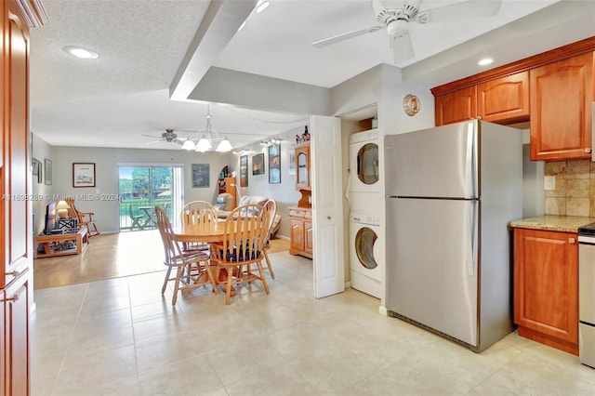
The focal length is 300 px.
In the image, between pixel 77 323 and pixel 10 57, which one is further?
pixel 77 323

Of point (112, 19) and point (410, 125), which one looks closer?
point (112, 19)

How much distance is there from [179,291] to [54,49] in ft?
8.77

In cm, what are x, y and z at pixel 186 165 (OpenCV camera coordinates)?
(-328, -97, 887)

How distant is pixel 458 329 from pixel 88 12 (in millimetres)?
3012

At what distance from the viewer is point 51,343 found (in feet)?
7.78

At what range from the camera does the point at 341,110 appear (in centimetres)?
323

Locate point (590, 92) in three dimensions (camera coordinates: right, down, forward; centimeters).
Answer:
(205, -74, 210)

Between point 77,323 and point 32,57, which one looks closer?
point 32,57

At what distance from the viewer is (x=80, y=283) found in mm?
3844

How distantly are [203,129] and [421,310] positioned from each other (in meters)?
5.15

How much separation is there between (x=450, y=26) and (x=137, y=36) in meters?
2.04

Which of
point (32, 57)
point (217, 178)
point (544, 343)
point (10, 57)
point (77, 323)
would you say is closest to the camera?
point (10, 57)

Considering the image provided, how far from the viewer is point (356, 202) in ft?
11.1

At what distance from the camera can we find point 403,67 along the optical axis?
2826mm

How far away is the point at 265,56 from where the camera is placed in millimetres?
2518

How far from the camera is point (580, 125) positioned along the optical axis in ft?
7.13

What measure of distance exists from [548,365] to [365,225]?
1763mm

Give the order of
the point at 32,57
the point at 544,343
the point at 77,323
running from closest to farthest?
the point at 32,57
the point at 544,343
the point at 77,323

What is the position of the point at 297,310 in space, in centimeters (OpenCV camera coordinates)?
(0, 110, 294)

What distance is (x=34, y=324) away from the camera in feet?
8.79

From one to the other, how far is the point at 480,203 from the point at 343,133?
1693mm

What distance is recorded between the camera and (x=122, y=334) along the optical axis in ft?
8.30
